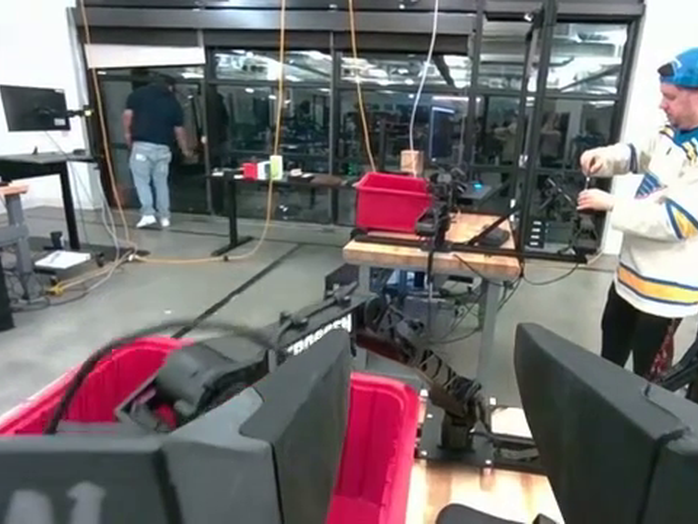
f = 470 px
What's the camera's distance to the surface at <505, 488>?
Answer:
749mm
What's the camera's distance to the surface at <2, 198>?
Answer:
3391mm
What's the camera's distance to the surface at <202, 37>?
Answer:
4905mm
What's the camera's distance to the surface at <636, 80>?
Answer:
4089mm
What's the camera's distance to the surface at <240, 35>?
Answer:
4856mm
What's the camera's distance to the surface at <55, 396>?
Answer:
583mm
